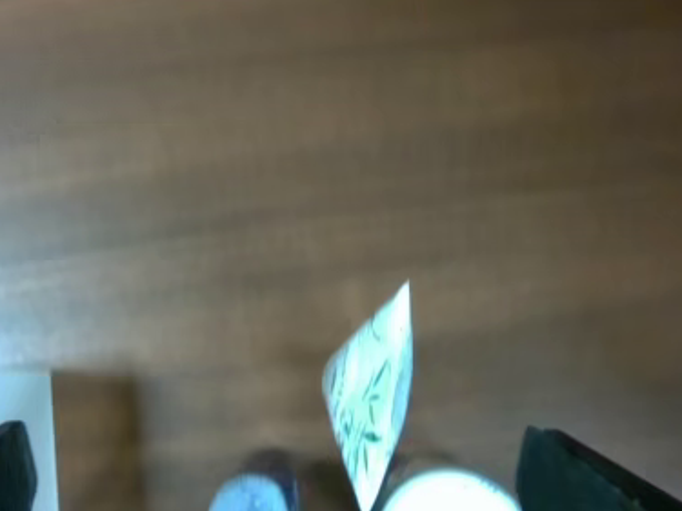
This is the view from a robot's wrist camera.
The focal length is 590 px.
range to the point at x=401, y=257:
420 mm
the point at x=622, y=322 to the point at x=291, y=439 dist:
236 mm
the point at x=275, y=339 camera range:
408 mm
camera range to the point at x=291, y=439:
396 mm
